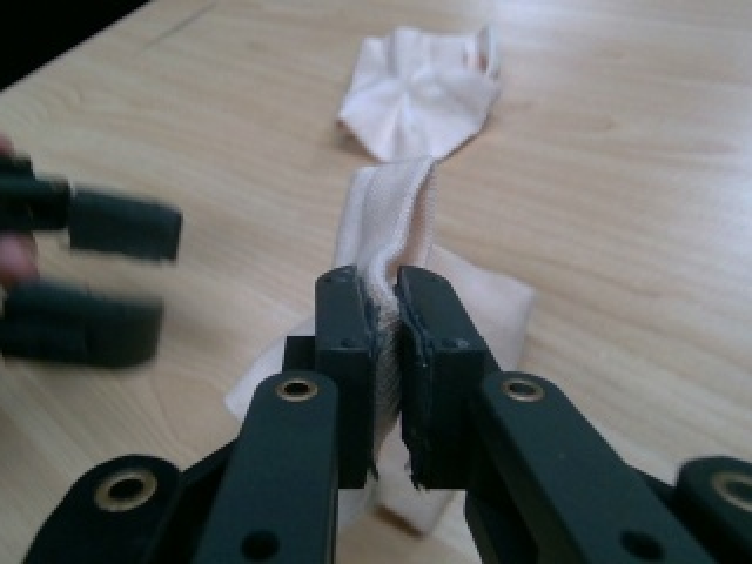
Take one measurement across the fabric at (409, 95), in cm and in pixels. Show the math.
Real size ~ 8.0 cm
Opposite edges: (346, 95), (497, 95)
Apparent size = 497 - 346 = 151 px
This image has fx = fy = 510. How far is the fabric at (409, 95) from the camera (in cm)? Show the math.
Depth = focal length * real size / apparent size = 510 * 8.0 / 151 = 27.0 cm
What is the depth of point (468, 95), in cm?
26.4
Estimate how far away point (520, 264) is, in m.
0.205
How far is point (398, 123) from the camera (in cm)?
26.6
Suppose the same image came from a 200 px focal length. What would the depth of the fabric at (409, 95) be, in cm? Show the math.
Depth = focal length * real size / apparent size = 200 * 8.0 / 151 = 10.6 cm
